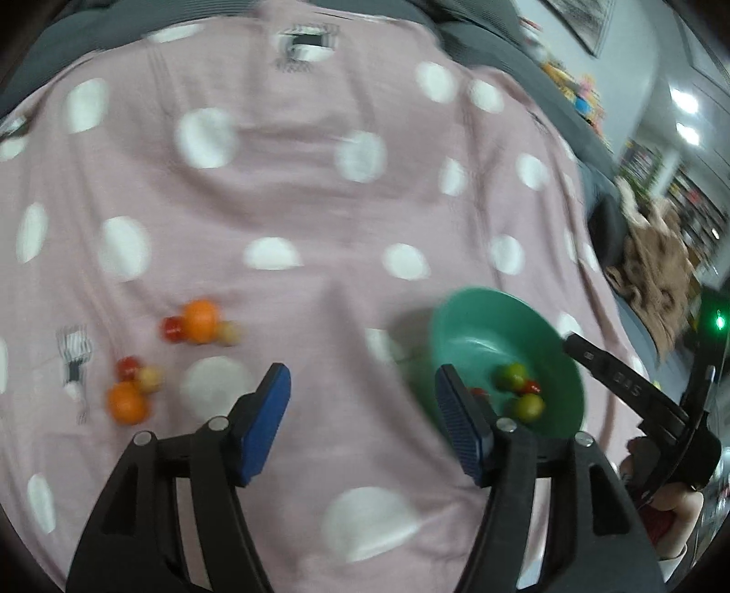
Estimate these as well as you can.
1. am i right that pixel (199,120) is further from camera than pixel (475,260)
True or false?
false
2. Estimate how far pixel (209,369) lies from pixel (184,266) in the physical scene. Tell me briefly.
Best guess: 117 mm.
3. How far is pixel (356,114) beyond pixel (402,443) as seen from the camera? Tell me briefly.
It's 76 mm deeper.
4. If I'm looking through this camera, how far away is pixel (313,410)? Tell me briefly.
About 240 mm from the camera.
